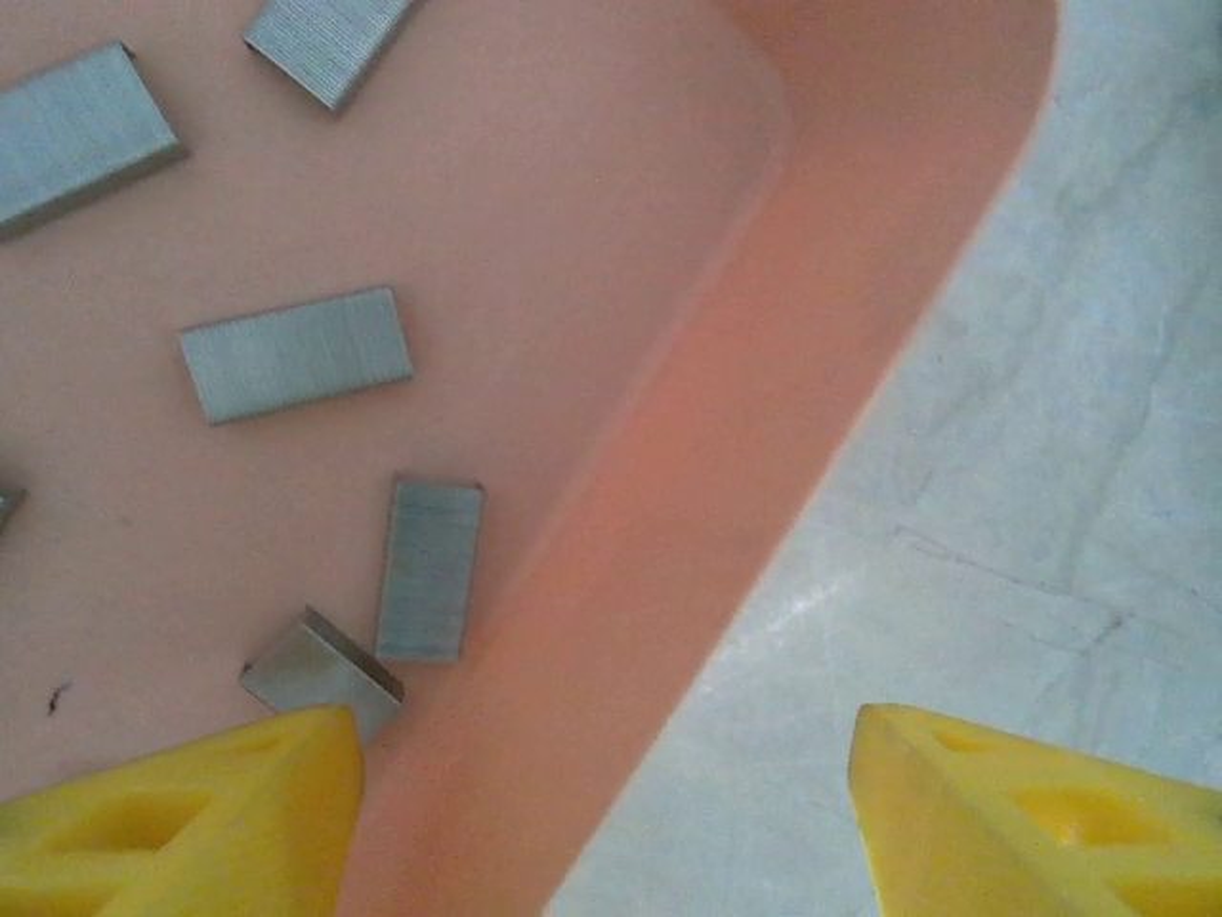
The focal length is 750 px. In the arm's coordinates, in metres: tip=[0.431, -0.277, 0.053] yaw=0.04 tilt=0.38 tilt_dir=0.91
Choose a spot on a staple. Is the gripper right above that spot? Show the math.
Staple: pixel (321, 671)
Where the gripper would land: (558, 649)
Gap right in the picture ≈ -0.036 m
Gap up in the picture ≈ 0.002 m
Picture right, in the arm's axes = (cos(yaw), sin(yaw)) = (cos(0.04), sin(0.04)) = (0.999, 0.040)
Picture up, in the arm's axes = (-sin(yaw), cos(yaw)) = (-0.040, 0.999)
Move = gap right × picture right + gap up × picture up = -0.036 × (0.999, 0.040) + 0.002 × (-0.040, 0.999) = (-0.036, 0.001) m
New position = tip + move = (0.431, -0.277) + (-0.036, 0.001) = (0.395, -0.276) m
Distance to move = √((-0.036)² + 0.001²) = 0.036 m
Lined up (within 0.02 m)? 0.036 ≥ 0.02, so no
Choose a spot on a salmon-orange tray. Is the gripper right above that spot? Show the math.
Salmon-orange tray: pixel (631, 574)
Where the gripper would land: (558, 649)
Gap right in the picture ≈ 0.004 m
Gap up in the picture ≈ 0.020 m
Picture right, in the arm's axes = (cos(yaw), sin(yaw)) = (cos(0.04), sin(0.04)) = (0.999, 0.040)
Picture up, in the arm's axes = (-sin(yaw), cos(yaw)) = (-0.040, 0.999)
Move = gap right × picture right + gap up × picture up = 0.004 × (0.999, 0.040) + 0.020 × (-0.040, 0.999) = (0.003, 0.020) m
New position = tip + move = (0.431, -0.277) + (0.003, 0.020) = (0.434, -0.257) m
Distance to move = √(0.003² + 0.020²) = 0.02022 m
Lined up (within 0.02 m)? 0.02022 ≥ 0.02, so no
